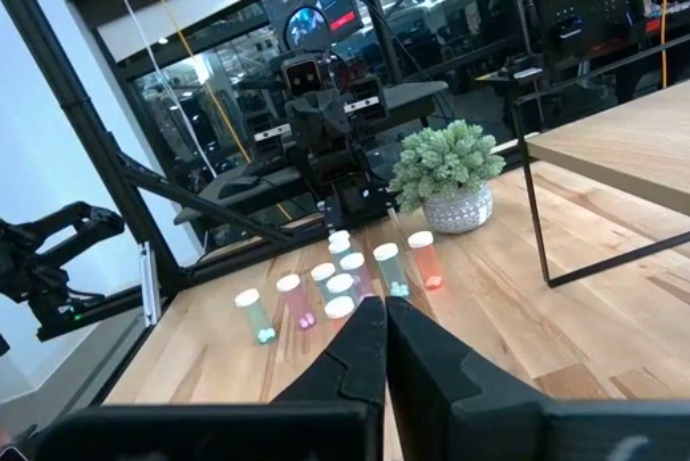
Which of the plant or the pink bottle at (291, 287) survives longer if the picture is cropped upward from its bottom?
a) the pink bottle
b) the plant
b
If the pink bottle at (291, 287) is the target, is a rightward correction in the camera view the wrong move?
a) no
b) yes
b
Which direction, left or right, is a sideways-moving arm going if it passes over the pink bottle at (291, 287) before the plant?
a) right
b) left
a
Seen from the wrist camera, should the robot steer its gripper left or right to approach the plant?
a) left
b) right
b
